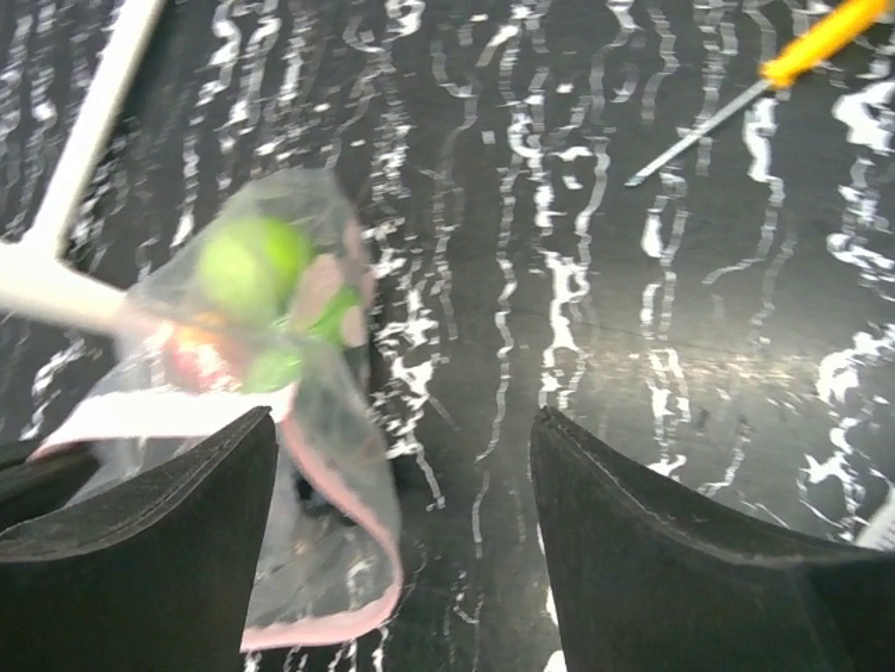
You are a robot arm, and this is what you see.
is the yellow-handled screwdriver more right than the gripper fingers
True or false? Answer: true
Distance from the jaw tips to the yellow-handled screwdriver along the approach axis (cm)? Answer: around 26.5 cm
